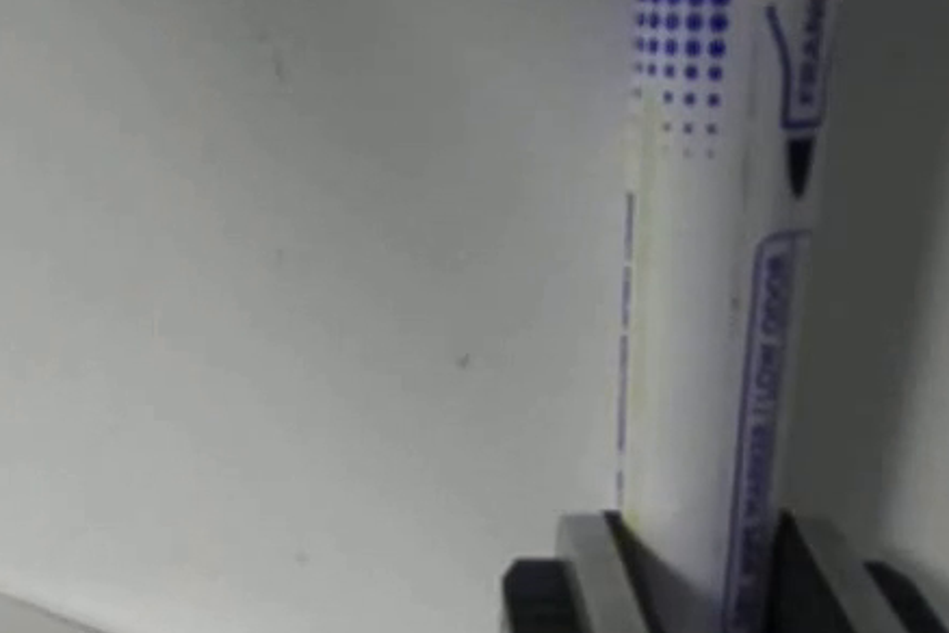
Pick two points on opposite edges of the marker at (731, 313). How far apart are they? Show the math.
Actual size: about 1.7 cm
Edges: (623, 302), (795, 321)
Size in the image = sqrt((795 - 623)^2 + (321 - 302)^2) = 173 px
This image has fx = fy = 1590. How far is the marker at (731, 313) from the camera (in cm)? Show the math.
Depth = focal length * actual size / size in the image = 1590 * 1.7 / 173 = 15.6 cm
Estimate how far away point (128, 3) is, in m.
0.18
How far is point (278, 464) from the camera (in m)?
0.19
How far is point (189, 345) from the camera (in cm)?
18.8
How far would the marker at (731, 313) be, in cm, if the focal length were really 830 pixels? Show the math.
Depth = focal length * actual size / size in the image = 830 * 1.7 / 173 = 8.2 cm
